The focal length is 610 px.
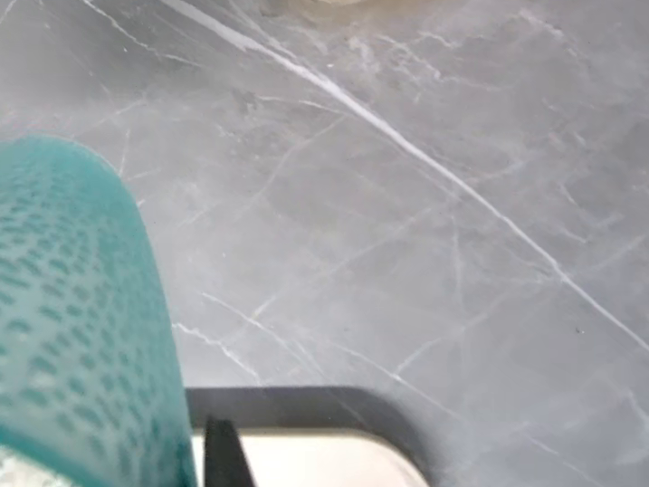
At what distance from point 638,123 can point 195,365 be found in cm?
19.6

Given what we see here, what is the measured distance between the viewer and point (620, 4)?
258 mm

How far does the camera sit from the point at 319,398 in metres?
0.272

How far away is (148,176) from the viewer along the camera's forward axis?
9.80 inches

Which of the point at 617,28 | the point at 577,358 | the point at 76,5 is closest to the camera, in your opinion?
the point at 76,5

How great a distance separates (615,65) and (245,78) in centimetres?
14.3

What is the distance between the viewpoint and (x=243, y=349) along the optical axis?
10.45 inches

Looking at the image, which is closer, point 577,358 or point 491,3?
point 491,3

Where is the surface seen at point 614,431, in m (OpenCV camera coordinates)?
(0.105, 0.063, 0.286)

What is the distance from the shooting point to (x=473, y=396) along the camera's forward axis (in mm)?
278

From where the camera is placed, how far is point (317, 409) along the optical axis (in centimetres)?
27.3

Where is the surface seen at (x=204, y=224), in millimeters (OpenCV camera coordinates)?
(-50, -7, 255)

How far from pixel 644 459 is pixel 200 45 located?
0.227 meters

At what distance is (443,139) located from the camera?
0.852 ft

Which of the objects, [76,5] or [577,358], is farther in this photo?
[577,358]

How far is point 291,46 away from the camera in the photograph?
24.6 centimetres

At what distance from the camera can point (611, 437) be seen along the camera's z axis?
28.6cm

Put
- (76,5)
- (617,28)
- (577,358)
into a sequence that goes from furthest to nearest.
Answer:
(577,358) → (617,28) → (76,5)

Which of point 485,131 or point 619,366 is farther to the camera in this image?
point 619,366

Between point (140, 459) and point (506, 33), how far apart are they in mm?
229

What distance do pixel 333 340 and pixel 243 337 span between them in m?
0.036

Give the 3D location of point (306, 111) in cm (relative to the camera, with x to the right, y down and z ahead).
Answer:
(-0.7, -5.1, 25.2)
